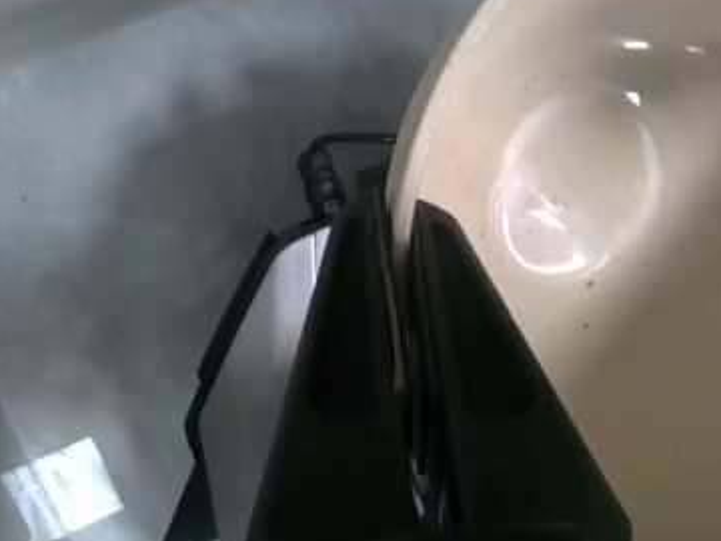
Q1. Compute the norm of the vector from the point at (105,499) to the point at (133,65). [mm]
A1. 469 millimeters

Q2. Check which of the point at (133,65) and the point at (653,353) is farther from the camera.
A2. The point at (133,65)

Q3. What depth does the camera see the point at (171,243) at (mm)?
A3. 647 millimeters

